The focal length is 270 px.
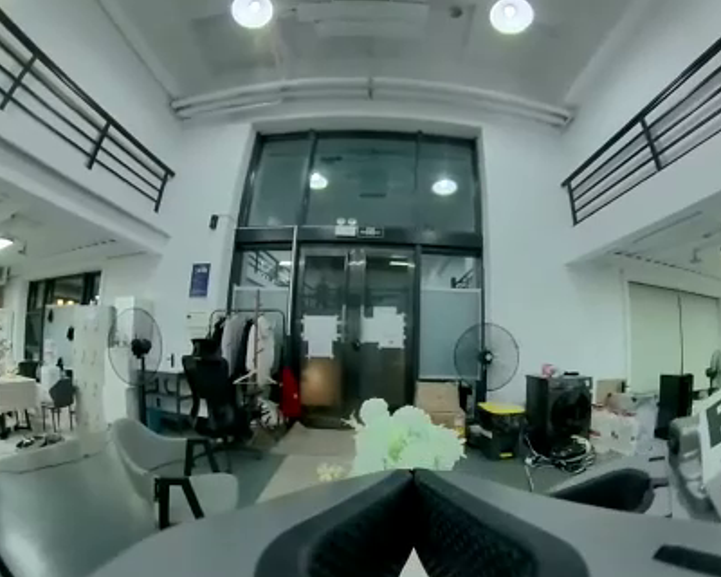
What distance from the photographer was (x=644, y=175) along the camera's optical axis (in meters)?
2.31

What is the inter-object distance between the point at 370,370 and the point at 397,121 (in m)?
4.34

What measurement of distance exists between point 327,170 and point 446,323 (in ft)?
11.15

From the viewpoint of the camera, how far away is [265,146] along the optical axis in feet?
17.11

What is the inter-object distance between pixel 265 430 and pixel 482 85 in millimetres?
6482

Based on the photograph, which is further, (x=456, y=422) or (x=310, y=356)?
(x=310, y=356)

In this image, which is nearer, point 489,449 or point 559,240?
point 489,449

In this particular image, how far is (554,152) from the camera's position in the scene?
4.26 m

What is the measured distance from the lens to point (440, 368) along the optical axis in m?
3.91

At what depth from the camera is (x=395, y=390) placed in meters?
3.89

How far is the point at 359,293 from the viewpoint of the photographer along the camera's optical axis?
426.7 centimetres

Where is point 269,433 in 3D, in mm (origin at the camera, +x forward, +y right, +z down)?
(3421, -1314, 1931)

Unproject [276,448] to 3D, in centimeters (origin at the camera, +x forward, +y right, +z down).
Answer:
(302.7, -110.2, 191.4)

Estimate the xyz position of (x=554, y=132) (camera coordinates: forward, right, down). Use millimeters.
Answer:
(4365, 3615, -3278)

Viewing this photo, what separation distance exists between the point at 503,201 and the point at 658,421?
4.99 meters

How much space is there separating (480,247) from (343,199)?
2.44m

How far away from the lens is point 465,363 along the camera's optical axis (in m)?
3.75

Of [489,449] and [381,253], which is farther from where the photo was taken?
[381,253]

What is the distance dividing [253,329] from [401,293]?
2.17 m

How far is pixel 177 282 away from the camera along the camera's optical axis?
4259 mm

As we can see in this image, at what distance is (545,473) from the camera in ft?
6.48
